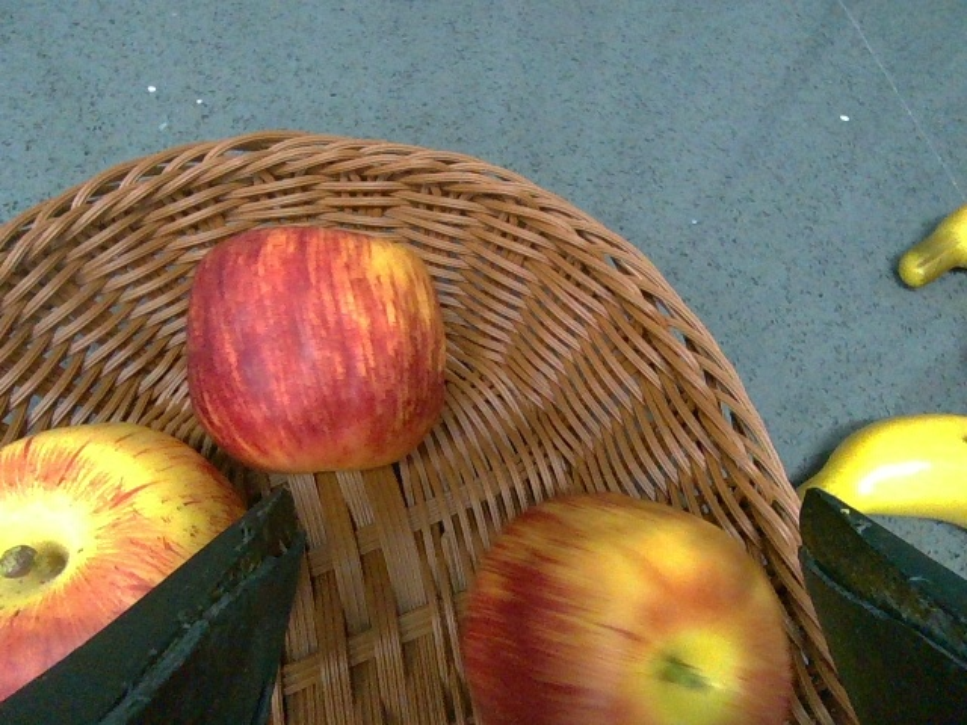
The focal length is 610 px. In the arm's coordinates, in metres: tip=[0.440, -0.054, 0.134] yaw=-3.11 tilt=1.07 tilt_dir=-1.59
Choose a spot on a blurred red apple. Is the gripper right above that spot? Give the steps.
Blurred red apple: pixel (626, 620)
Going straight down, the gripper lands at: (503, 558)
Error right in the image ≈ 0.022 m
Error up in the image ≈ -0.015 m
Image right, in the arm's axes = (cos(yaw), sin(yaw)) = (cos(-3.11), sin(-3.11)) = (-1.000, -0.032)
Image up, in the arm's axes = (-sin(yaw), cos(yaw)) = (0.032, -1.000)
Move = error right · image right + error up · image up = 0.022 · (-1.000, -0.032) + (-0.015) · (0.032, -1.000) = (-0.022, 0.014) m
New position = tip + move = (0.440, -0.054) + (-0.022, 0.014) = (0.418, -0.040) m
Distance to move = √((-0.022)² + 0.014²) = 0.026 m
Lined up (within 0.02 m)? 0.026 ≥ 0.02, so no
